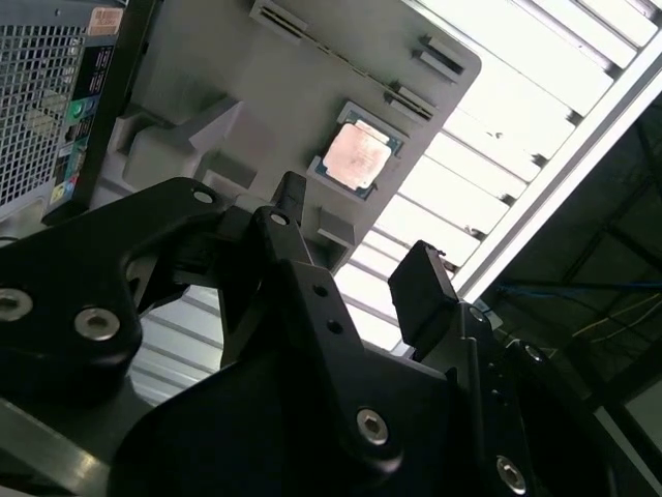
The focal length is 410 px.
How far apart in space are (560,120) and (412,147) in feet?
0.392

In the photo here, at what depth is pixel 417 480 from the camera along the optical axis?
6.4 cm

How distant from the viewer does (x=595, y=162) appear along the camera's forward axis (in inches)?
13.13

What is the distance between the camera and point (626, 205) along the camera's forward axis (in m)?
1.199

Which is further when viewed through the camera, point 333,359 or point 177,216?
point 177,216

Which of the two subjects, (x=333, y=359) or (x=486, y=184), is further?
(x=486, y=184)

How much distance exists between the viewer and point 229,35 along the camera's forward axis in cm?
29.0

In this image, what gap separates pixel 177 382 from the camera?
45.7cm

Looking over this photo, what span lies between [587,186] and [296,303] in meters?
1.342

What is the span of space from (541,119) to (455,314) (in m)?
0.271

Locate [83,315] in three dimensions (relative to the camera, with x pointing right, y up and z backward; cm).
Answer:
(-3.7, -1.0, -6.1)

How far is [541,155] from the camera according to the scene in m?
0.335

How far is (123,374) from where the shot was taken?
61mm

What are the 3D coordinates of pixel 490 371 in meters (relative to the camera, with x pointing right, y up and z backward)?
(0.036, -0.028, -0.091)

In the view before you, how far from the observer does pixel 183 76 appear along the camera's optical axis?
0.993ft

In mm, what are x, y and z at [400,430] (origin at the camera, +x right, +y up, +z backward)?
(11, -29, -64)

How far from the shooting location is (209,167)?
1.017 ft

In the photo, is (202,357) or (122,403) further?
(202,357)

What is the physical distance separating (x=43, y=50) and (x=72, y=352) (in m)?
0.230

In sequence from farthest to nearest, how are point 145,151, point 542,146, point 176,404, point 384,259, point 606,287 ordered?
point 606,287, point 384,259, point 542,146, point 145,151, point 176,404

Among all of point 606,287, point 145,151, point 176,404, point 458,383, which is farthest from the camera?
point 606,287

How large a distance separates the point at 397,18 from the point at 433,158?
0.109 metres

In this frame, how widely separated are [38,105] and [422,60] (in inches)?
9.80
